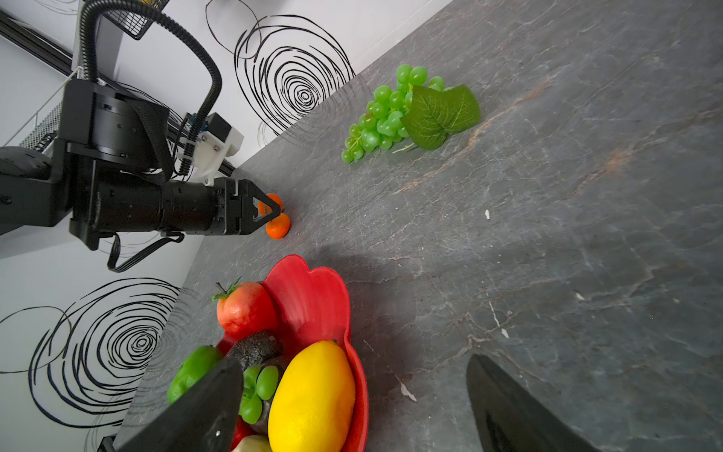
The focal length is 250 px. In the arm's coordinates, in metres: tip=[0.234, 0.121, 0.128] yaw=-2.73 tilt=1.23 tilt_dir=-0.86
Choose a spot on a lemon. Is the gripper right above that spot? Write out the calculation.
Lemon: pixel (310, 416)
Where the gripper would land: (468, 394)
Offset right in the picture ≈ -0.094 m
Offset up in the picture ≈ -0.009 m
Picture right, in the arm's axes = (cos(yaw), sin(yaw)) = (cos(-2.73), sin(-2.73)) = (-0.916, -0.400)
Picture up, in the arm's axes = (-sin(yaw), cos(yaw)) = (0.400, -0.916)
Move = offset right · picture right + offset up · picture up = -0.094 · (-0.916, -0.400) + (-0.009) · (0.400, -0.916) = (0.083, 0.046) m
Goal = tip + move = (0.234, 0.121) + (0.083, 0.046) = (0.317, 0.167) m
Length of the move = √(0.083² + 0.046²) = 0.095 m
Lined up (within 0.02 m)? 0.095 ≥ 0.02, so no
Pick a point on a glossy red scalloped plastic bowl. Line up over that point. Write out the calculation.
Glossy red scalloped plastic bowl: pixel (310, 295)
Where the gripper would land: (468, 394)
Offset right in the picture ≈ -0.142 m
Offset up in the picture ≈ 0.097 m
Picture right, in the arm's axes = (cos(yaw), sin(yaw)) = (cos(-2.73), sin(-2.73)) = (-0.916, -0.400)
Picture up, in the arm's axes = (-sin(yaw), cos(yaw)) = (0.400, -0.916)
Move = offset right · picture right + offset up · picture up = -0.142 · (-0.916, -0.400) + 0.097 · (0.400, -0.916) = (0.169, -0.032) m
Goal = tip + move = (0.234, 0.121) + (0.169, -0.032) = (0.403, 0.089) m
Length of the move = √(0.169² + (-0.032)²) = 0.172 m
Lined up before moving (within 0.02 m)? 0.172 ≥ 0.02, so no
